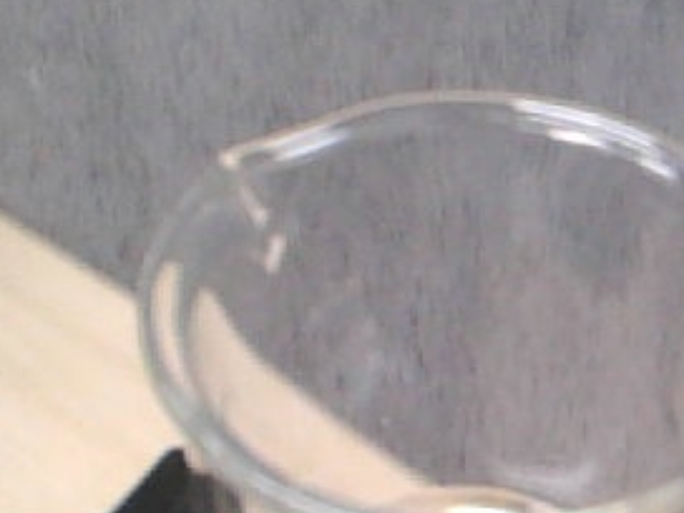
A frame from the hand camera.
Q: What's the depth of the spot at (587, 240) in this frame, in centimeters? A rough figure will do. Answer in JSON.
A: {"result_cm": 11}
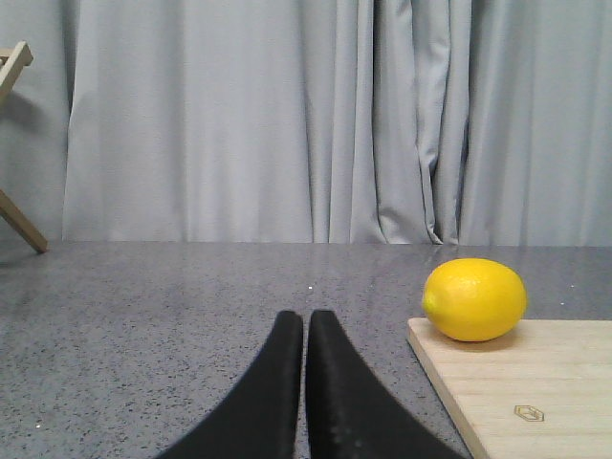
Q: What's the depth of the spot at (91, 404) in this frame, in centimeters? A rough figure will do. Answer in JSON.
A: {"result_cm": 32}
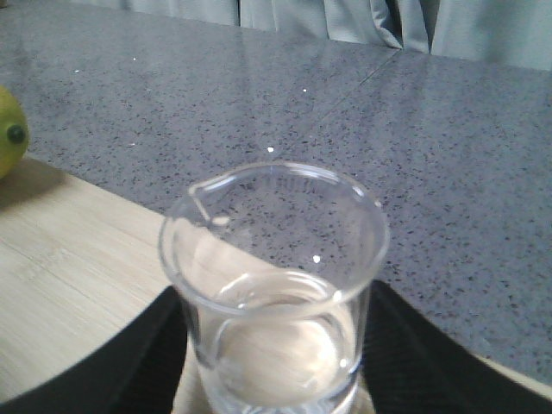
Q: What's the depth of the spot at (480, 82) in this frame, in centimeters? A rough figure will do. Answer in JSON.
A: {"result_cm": 35}
